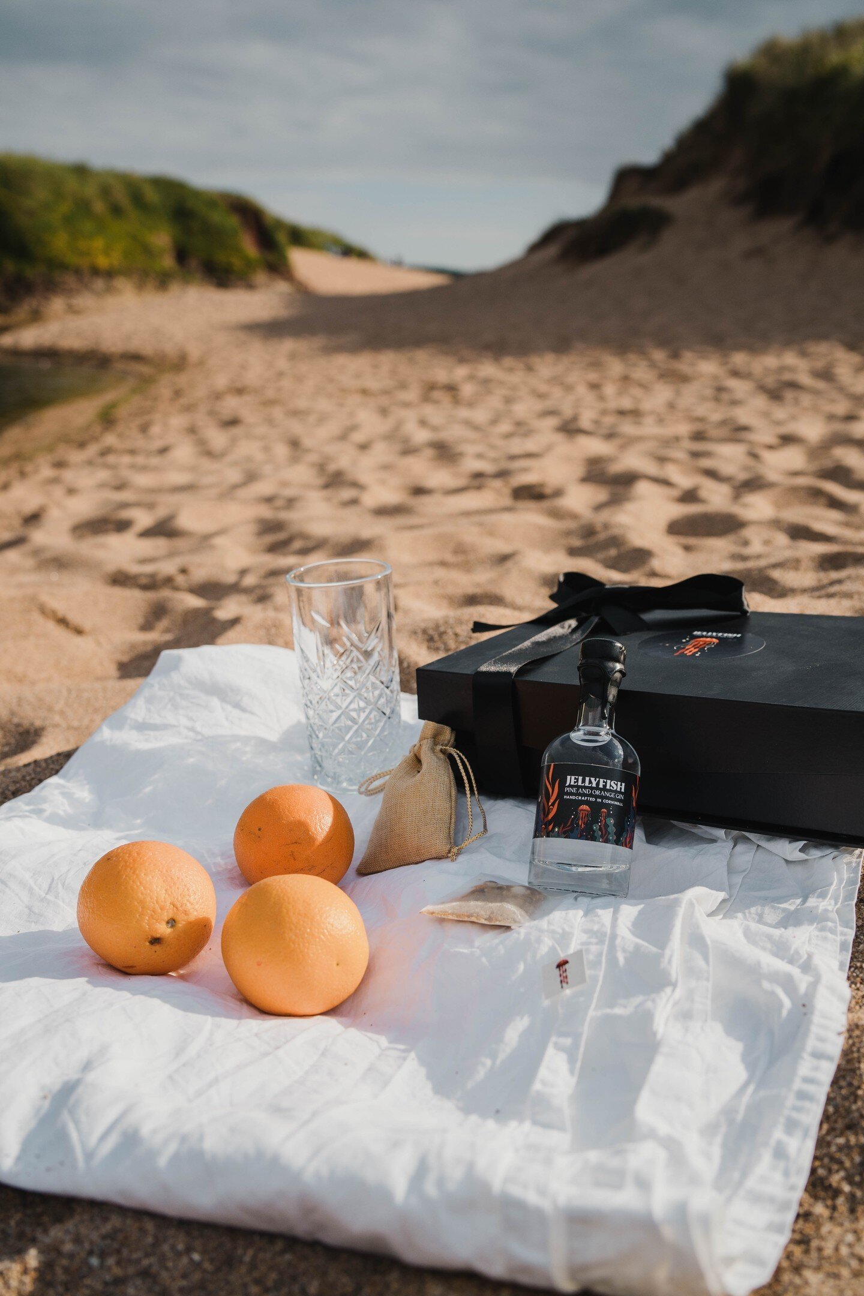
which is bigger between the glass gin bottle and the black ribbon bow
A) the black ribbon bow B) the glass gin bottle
A)

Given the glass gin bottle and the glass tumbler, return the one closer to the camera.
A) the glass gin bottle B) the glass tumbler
A)

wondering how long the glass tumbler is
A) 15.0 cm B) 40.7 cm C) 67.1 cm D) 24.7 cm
A)

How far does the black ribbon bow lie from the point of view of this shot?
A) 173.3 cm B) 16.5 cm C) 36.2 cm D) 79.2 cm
D)

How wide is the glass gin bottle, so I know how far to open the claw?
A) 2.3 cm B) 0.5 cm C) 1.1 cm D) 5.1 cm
D)

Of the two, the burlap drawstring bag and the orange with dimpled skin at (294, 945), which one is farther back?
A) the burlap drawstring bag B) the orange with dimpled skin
A)

